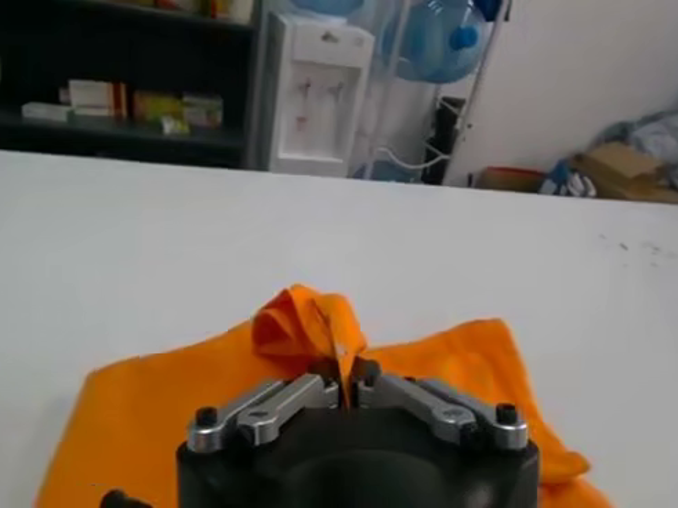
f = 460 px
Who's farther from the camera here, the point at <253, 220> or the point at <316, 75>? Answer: point at <316, 75>
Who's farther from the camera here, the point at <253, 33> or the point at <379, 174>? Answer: point at <379, 174>
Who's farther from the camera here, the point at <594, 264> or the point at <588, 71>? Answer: point at <588, 71>
